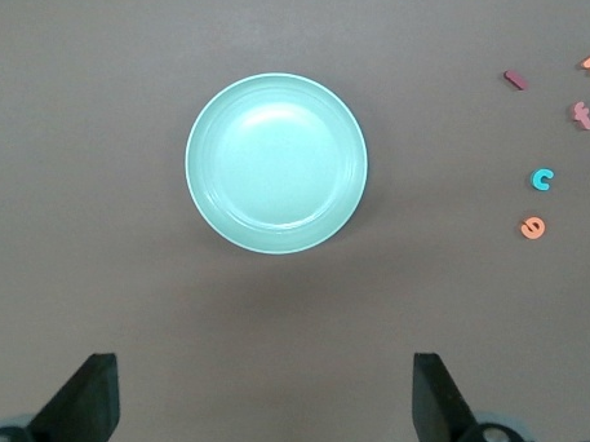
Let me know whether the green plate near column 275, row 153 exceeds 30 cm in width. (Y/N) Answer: N
